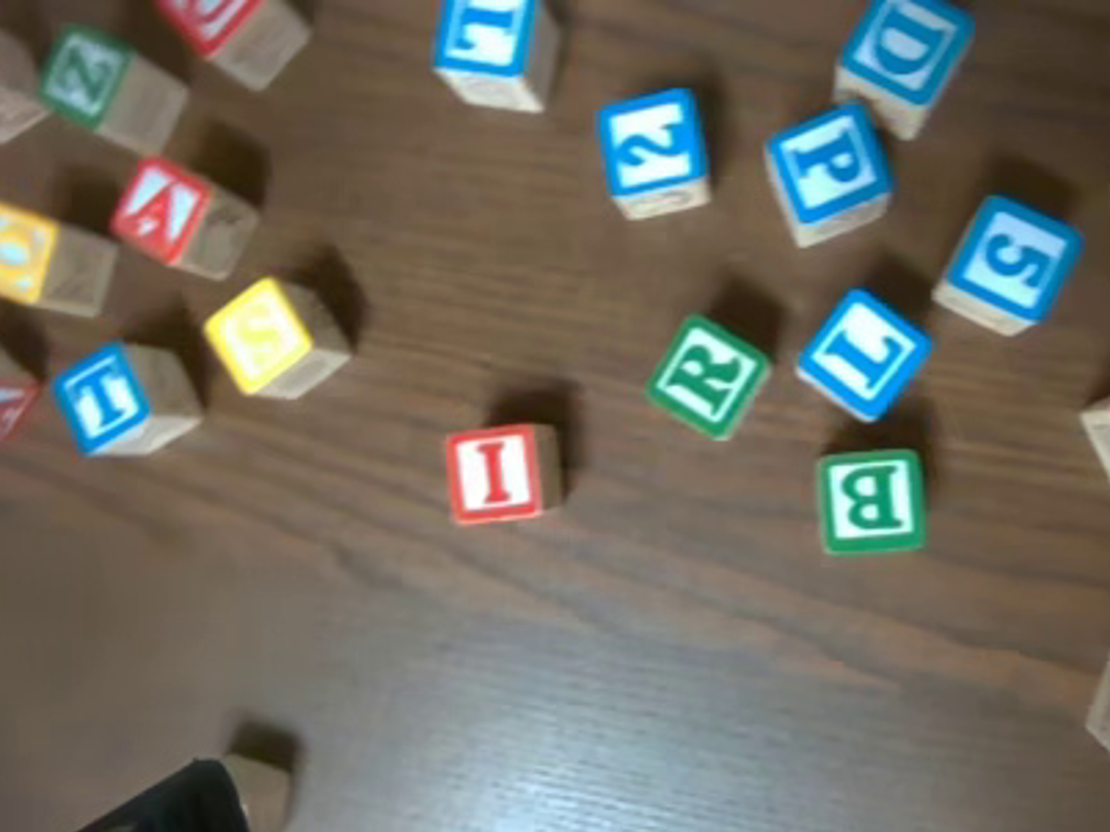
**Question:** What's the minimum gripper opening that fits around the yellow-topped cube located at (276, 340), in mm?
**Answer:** About 39 mm.

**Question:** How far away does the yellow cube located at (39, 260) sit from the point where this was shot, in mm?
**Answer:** About 314 mm.

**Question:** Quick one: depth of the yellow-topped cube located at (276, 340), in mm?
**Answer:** About 301 mm.

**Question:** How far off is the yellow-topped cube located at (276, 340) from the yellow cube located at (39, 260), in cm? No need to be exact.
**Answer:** About 10 cm.

